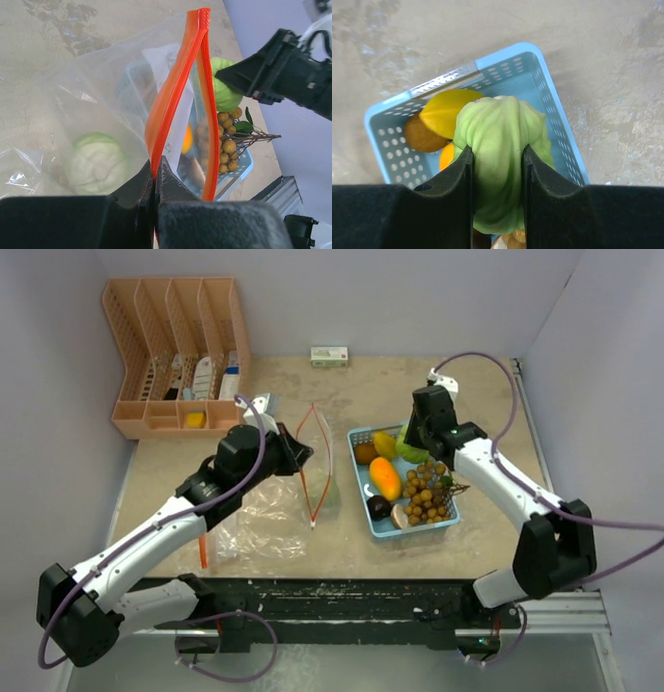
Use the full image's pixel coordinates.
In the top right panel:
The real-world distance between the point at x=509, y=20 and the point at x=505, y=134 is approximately 21.8 centimeters.
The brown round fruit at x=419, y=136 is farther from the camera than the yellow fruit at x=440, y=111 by 4.3 centimeters.
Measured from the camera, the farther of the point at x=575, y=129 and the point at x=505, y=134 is the point at x=575, y=129.
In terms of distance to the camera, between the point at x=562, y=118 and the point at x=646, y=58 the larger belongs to the point at x=646, y=58.
